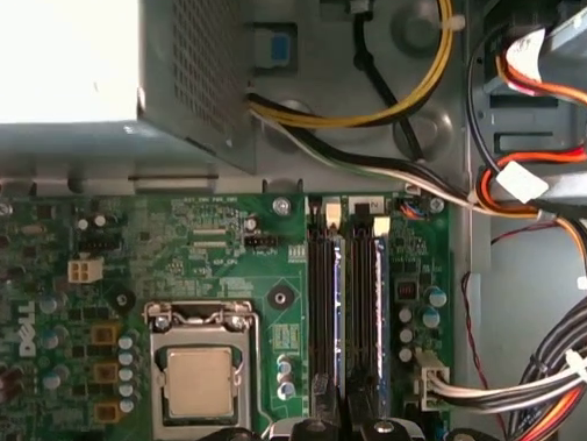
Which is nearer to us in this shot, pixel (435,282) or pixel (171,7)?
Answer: pixel (171,7)
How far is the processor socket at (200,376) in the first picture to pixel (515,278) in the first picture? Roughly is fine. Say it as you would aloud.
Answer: six inches
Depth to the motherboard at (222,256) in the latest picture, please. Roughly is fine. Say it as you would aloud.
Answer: nine inches
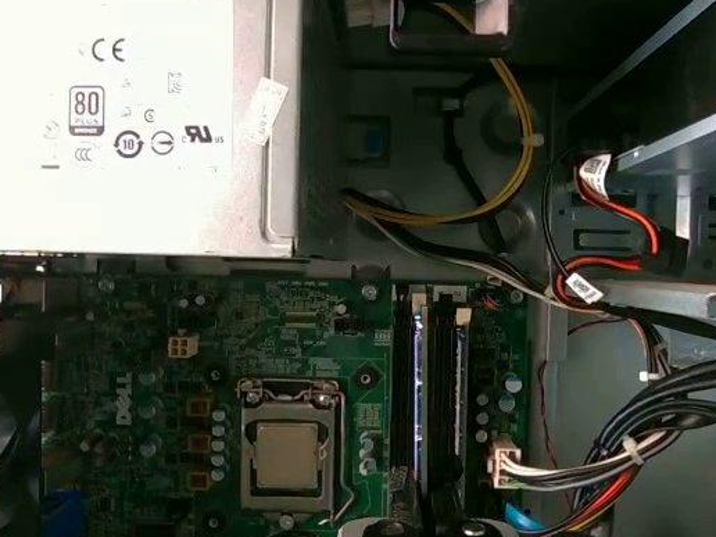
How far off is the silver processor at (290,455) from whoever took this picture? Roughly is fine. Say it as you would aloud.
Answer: eleven inches
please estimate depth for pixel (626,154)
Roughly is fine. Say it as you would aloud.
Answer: eight inches
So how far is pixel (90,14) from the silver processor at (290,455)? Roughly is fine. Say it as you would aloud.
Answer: eight inches
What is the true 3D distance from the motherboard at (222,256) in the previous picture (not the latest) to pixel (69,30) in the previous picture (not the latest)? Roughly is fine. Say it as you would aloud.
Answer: six inches
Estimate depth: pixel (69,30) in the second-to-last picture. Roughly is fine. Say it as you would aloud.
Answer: three inches
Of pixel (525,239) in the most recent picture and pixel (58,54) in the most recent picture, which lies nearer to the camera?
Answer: pixel (58,54) in the most recent picture
